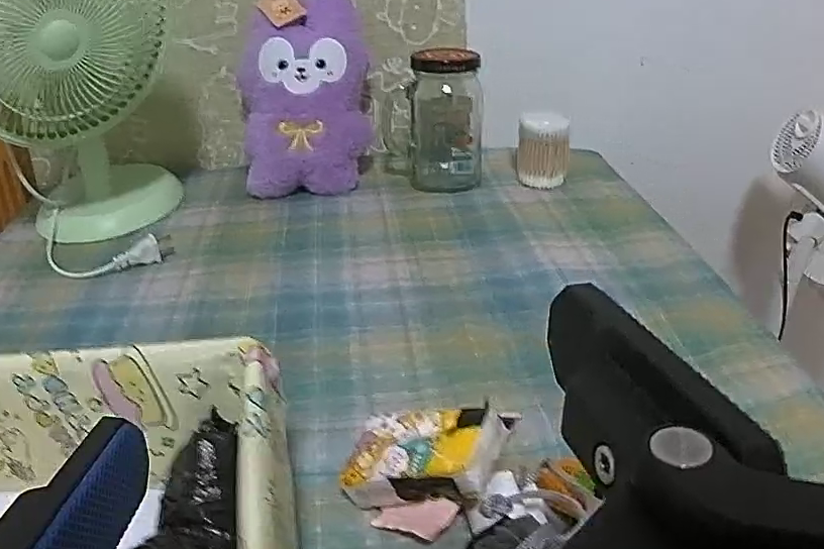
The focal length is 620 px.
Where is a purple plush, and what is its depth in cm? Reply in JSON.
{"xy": [310, 130], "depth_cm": 61.9}
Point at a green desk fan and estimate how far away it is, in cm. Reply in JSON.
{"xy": [58, 12], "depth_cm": 44.0}
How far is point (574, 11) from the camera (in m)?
0.691
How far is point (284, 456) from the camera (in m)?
0.270
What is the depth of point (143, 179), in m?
0.658
